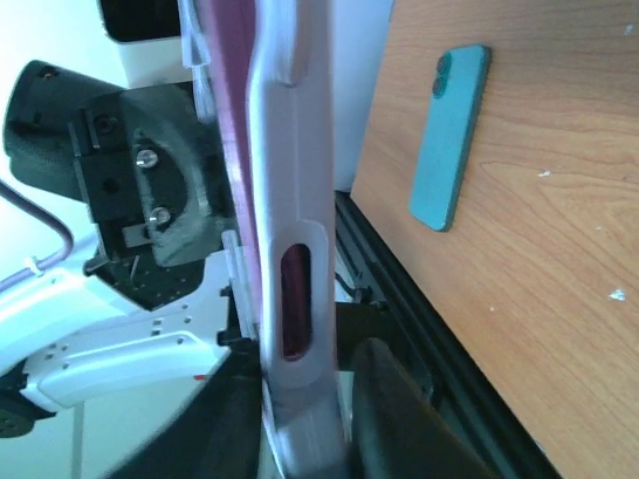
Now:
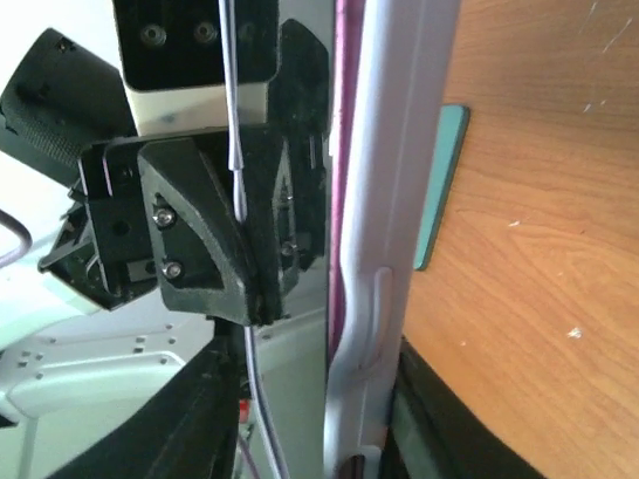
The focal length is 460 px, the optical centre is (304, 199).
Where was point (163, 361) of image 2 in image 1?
[180, 341]
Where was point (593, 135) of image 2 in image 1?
[636, 61]
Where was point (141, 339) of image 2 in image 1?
[158, 321]
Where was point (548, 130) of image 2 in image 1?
[581, 62]
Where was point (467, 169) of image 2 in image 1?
[490, 116]
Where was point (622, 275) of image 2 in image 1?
out of view
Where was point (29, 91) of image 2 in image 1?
moved
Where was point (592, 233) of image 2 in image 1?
[636, 179]
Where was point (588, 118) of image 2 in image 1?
[629, 42]
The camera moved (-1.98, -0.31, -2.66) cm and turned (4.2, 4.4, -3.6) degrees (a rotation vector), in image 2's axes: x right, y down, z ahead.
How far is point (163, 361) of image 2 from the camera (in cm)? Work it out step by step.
In image 1: (180, 341)
Lens distortion: small
With the camera's turn undone = (180, 341) rotated by (-4.2, -4.4, 3.6) degrees = (127, 373)
Disparity in x = 127 - 163 = -36 px
Pixels from centre = 127 - 304 = -177 px
Depth = (focal length × move right - pixels from centre × move ahead) / disparity = (460 × (-1.98) - (-177) × (-2.66)) / (-36) = (-910.8 - 470.82) / (-36) = -1381.62 / (-36) = 38.4 cm
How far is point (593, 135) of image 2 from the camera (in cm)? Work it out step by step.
In image 1: (636, 61)
Lens distortion: small
With the camera's turn undone = (636, 61) rotated by (-4.2, -4.4, 3.6) degrees = (586, 121)
Disparity in y = 121 - 135 = -14 px
Pixels from centre = 121 - 199 = -78 px
Depth = (focal length × move down - pixels from centre × move ahead) / disparity = (460 × (-0.31) - (-78) × (-2.66)) / (-14) = (-142.6 - 207.48) / (-14) = -350.08 / (-14) = 25.0 cm
